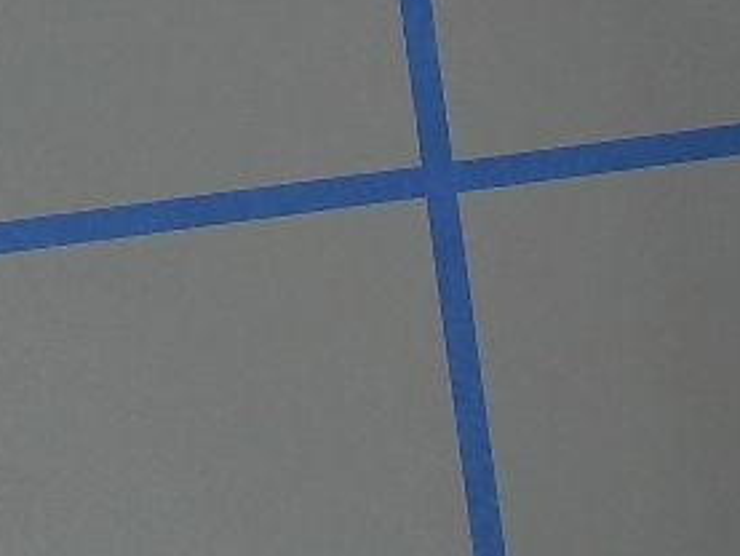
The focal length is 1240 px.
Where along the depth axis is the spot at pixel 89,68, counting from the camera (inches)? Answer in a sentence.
The spot at pixel 89,68 sits 15.9 inches from the camera.
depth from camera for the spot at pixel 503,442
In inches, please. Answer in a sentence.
The camera sees the spot at pixel 503,442 at a depth of 15.5 inches.
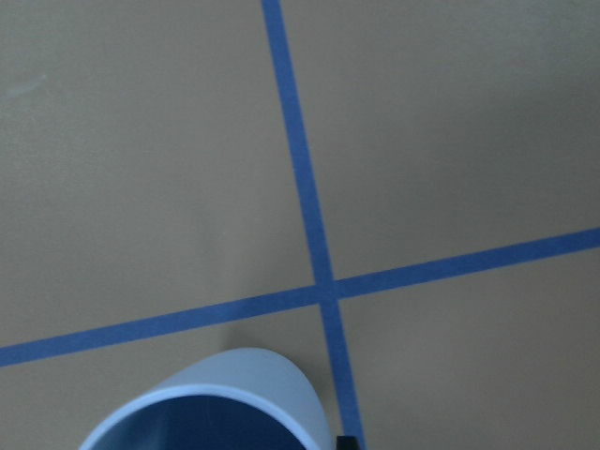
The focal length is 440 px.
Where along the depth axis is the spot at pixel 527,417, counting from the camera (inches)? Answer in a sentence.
The spot at pixel 527,417 sits 9.4 inches from the camera.
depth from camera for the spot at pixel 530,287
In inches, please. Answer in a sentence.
The camera sees the spot at pixel 530,287 at a depth of 9.4 inches.
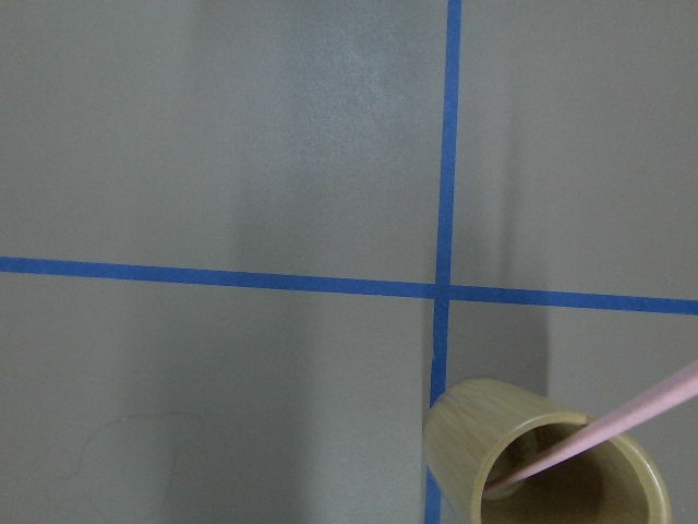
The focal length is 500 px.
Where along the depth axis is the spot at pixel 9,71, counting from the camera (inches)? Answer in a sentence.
The spot at pixel 9,71 sits 13.8 inches from the camera.
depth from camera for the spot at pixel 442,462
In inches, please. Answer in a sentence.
The camera sees the spot at pixel 442,462 at a depth of 10.3 inches.
